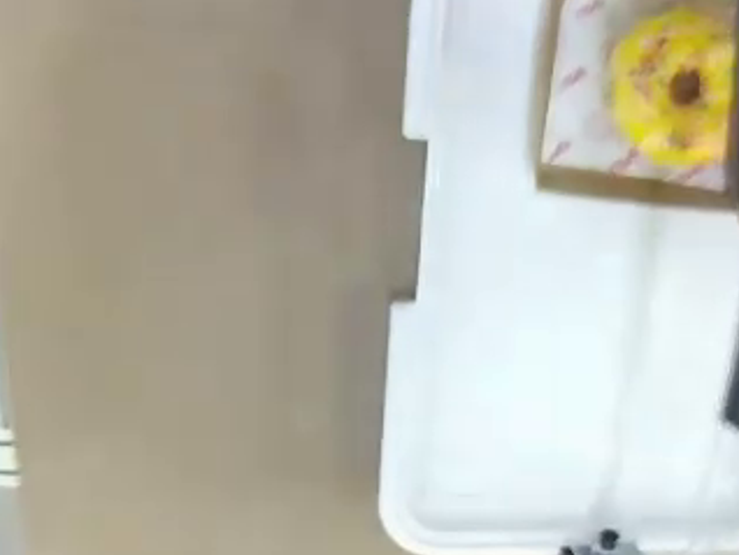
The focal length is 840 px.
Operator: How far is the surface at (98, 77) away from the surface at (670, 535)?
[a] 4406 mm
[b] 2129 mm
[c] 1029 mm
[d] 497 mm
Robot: d
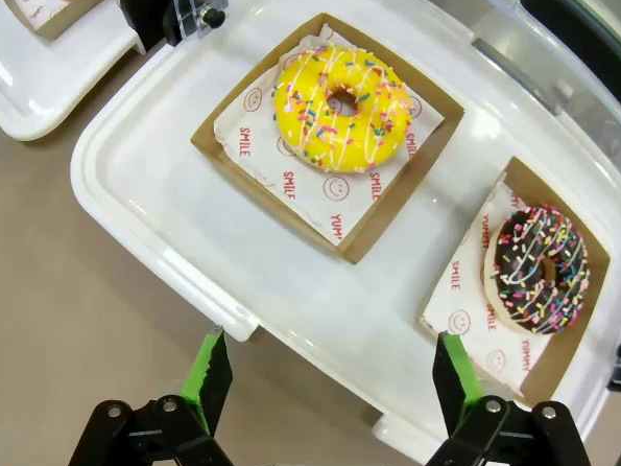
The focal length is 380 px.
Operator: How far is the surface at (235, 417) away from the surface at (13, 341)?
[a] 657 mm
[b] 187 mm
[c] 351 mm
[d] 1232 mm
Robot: b
